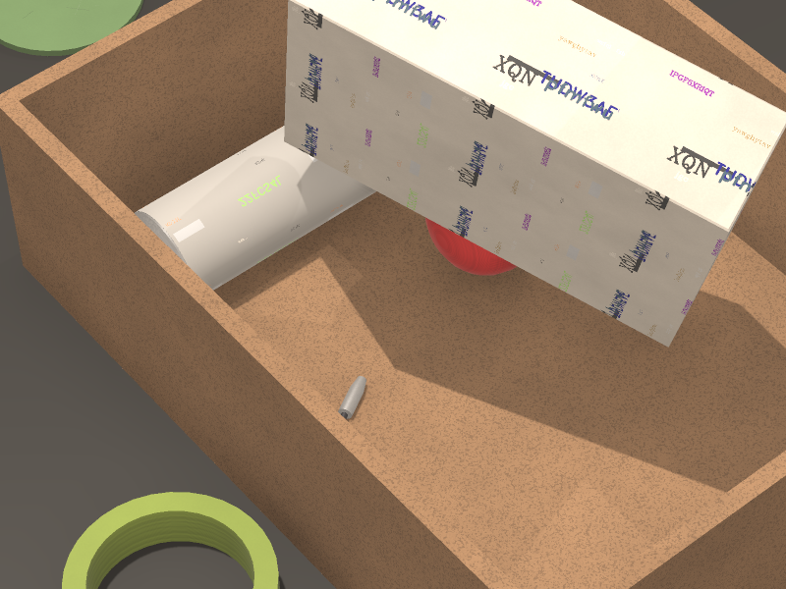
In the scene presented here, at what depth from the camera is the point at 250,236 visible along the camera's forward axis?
1275mm

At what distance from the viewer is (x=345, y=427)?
1.096m

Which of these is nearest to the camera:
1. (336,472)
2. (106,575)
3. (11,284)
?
(336,472)

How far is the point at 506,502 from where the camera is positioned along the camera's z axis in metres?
1.213

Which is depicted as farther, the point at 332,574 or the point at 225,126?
the point at 225,126

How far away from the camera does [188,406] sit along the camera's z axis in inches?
48.19

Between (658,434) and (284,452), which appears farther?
(658,434)

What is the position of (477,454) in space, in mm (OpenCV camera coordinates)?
(40, 76, 1232)

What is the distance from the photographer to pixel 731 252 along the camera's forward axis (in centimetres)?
131.2

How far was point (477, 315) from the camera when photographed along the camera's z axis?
1.288m

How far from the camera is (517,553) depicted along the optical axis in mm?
1194

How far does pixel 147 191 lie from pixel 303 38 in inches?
8.83

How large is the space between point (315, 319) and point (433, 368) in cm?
6.7

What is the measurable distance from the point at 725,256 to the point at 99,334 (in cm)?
31.8

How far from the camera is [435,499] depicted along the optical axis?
47.83 inches

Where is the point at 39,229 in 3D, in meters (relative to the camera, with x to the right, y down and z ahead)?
(-0.173, -0.032, 1.268)

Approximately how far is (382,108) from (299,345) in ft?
0.543
